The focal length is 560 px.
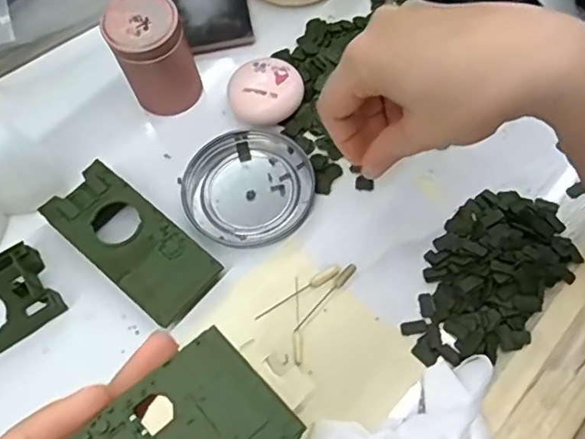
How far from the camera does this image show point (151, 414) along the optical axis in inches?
6.77

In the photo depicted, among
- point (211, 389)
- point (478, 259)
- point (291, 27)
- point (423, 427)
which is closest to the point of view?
point (211, 389)

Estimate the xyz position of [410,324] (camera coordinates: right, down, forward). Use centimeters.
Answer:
(6.7, 5.9, 31.0)

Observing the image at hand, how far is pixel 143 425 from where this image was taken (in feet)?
0.56

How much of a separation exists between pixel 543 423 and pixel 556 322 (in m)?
0.05

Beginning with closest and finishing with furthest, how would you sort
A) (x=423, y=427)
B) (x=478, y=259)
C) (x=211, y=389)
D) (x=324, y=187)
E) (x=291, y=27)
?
(x=211, y=389) → (x=423, y=427) → (x=478, y=259) → (x=324, y=187) → (x=291, y=27)

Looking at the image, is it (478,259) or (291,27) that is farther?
(291,27)

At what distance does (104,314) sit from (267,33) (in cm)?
22.3

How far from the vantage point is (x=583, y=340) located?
0.29m

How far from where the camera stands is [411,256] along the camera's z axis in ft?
1.08

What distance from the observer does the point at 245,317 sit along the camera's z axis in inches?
12.59

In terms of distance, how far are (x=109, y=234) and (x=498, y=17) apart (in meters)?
0.24

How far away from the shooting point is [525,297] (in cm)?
29.7

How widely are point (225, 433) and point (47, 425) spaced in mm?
51

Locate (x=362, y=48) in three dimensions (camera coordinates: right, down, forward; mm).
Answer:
(33, -79, 256)

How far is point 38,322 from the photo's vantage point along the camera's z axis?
331mm

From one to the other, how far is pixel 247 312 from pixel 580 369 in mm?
183

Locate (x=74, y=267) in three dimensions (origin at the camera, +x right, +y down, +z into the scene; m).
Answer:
(-0.127, 0.028, 0.344)

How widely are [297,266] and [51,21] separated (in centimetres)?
25.1

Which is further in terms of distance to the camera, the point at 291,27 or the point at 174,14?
the point at 291,27

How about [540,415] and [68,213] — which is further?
[68,213]

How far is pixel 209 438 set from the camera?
0.17 m

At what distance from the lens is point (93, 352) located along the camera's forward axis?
32.2cm
